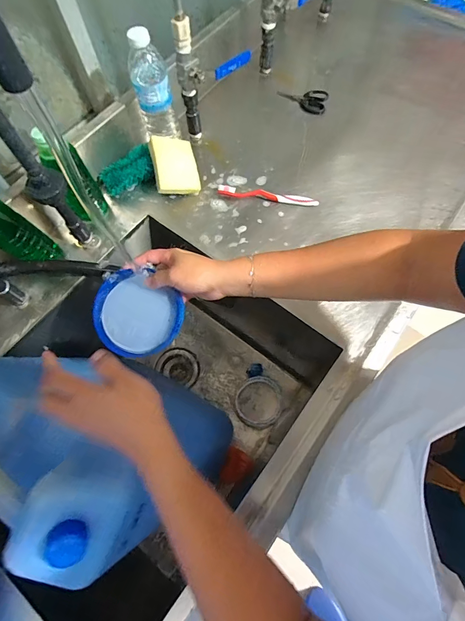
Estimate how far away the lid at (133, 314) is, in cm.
45.8
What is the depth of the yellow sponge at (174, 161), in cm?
61.3
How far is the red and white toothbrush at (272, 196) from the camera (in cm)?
62.0
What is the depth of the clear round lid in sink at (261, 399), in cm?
82.7
